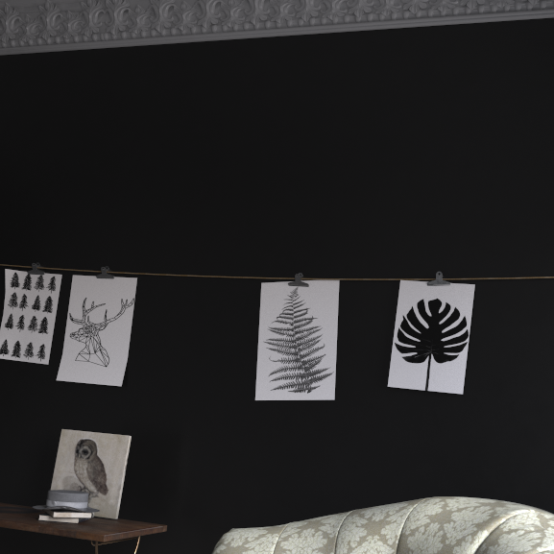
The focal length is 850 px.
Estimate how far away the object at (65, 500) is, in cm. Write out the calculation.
Edges: (35, 507), (96, 510)
Real size ~ 31.0 cm
Apparent size = sqrt((96 - 35)**2 + (510 - 507)**2) = 61 px
Distance = focal length * real size / apparent size = 850 * 31.0 / 61 = 432.0 cm
